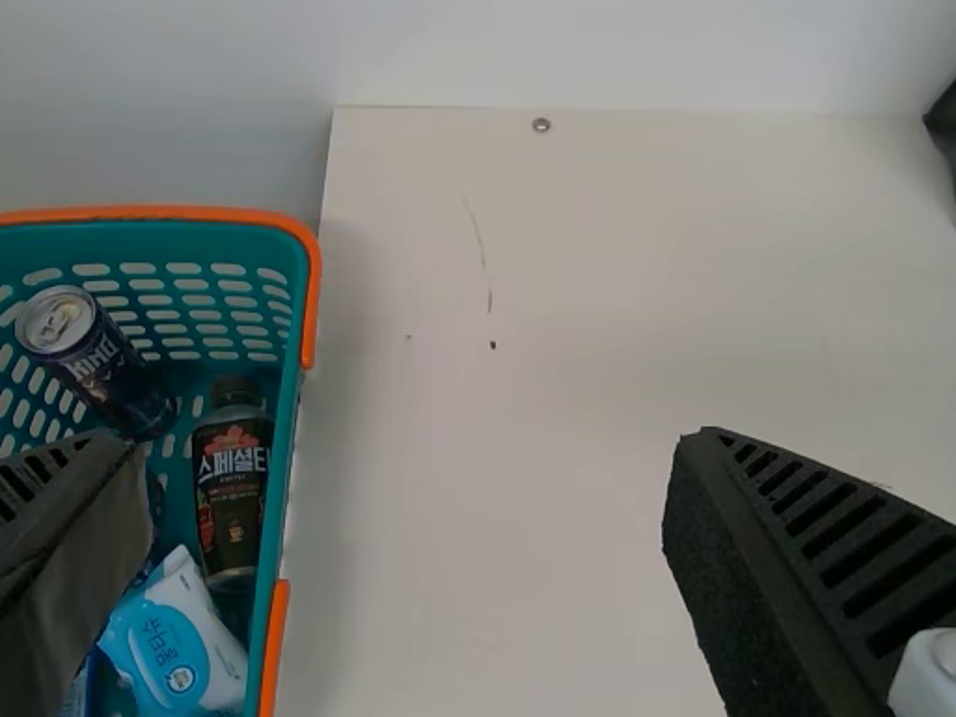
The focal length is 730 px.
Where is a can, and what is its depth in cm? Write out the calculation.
Pixel: (66, 330)
Edges: (76, 389), (124, 335)
Span in the image = sqrt((124 - 76)^2 + (389 - 335)^2) = 72 px
Actual span ≈ 5.0 cm
Depth = focal length * actual span / span in the image = 730 * 5.0 / 72 = 50.7 cm
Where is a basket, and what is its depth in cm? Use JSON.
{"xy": [209, 285], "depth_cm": 54.4}
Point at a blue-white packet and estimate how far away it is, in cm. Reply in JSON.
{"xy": [168, 643], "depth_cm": 48.9}
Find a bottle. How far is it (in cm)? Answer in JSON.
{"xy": [230, 442], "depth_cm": 53.9}
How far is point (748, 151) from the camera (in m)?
0.575
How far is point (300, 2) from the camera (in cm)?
51.1
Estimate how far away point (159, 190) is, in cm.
67.9
